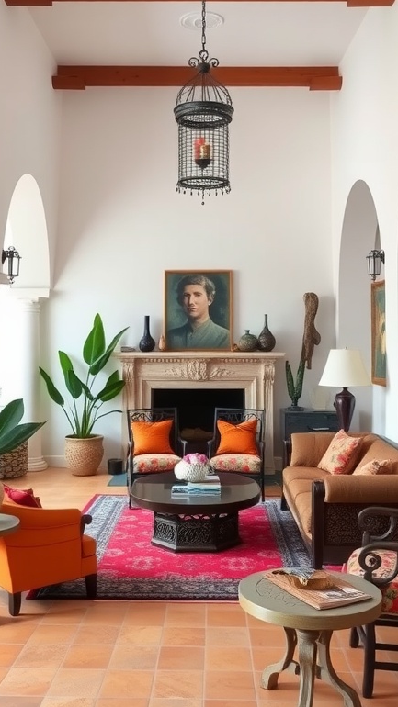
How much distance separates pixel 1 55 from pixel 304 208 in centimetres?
432

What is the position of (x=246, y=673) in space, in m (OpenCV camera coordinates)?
(0.24, 1.61, 4.06)

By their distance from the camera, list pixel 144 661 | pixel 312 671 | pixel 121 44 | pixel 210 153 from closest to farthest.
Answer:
pixel 312 671, pixel 144 661, pixel 210 153, pixel 121 44

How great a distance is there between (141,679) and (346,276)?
6019mm

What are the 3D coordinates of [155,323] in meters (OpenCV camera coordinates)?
(-0.53, -0.37, 9.56)

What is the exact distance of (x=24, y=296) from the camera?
930 centimetres

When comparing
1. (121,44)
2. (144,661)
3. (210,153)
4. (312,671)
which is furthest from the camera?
(121,44)

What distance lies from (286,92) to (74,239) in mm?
3162

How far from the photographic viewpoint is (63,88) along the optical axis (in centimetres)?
889

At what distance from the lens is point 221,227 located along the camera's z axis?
9503mm

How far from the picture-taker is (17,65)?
697 cm

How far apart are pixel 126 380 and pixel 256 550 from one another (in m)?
3.58

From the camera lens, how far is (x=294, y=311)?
9512 mm

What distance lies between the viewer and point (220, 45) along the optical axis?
8109 mm

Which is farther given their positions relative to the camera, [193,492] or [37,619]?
[193,492]

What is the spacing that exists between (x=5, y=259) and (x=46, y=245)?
1483 millimetres

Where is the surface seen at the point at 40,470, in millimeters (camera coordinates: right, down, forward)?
(-1891, 1396, 9473)

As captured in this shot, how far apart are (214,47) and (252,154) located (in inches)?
63.9

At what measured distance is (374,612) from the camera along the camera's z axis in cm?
343

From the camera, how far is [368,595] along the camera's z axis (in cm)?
356

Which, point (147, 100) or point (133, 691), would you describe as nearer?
point (133, 691)

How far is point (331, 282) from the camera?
9.49 m
